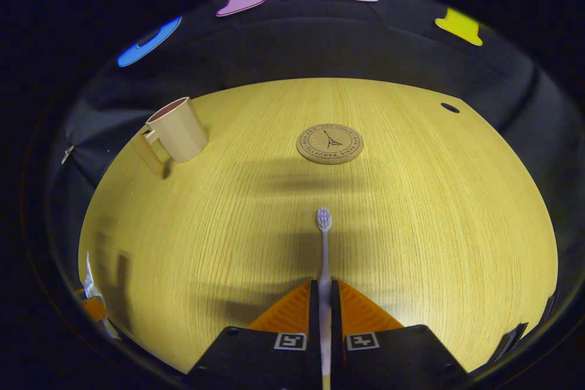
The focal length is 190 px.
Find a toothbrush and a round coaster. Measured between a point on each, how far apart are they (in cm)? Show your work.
Toothbrush: pixel (322, 215), depth ~ 17.6 cm
Round coaster: pixel (330, 144), depth ~ 23.1 cm
Difference in the image plane ~ 10.2 cm
Depth difference = 23.1 - 17.6 = 5.5 cm
Straight-line distance = sqrt(difference in the image plane**2 + depth difference**2) = sqrt(10.2**2 + 5.5**2) = 11.6 cm
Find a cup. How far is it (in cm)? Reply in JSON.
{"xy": [173, 126], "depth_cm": 17.5}
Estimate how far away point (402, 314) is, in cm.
12.3
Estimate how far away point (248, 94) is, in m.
0.362
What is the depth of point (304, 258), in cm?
15.6
